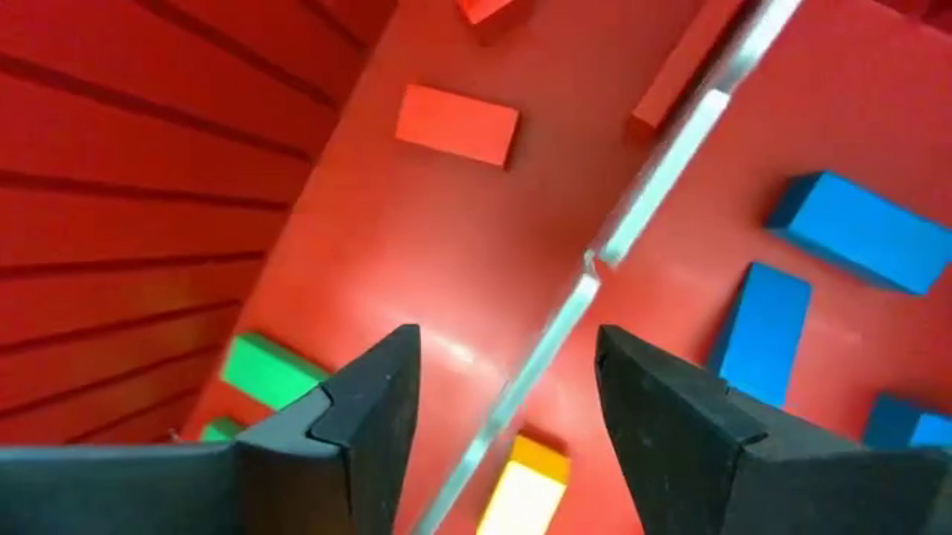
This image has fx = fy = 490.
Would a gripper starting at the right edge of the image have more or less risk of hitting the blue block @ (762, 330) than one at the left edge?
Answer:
more
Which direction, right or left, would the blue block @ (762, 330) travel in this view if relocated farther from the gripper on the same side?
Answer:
right
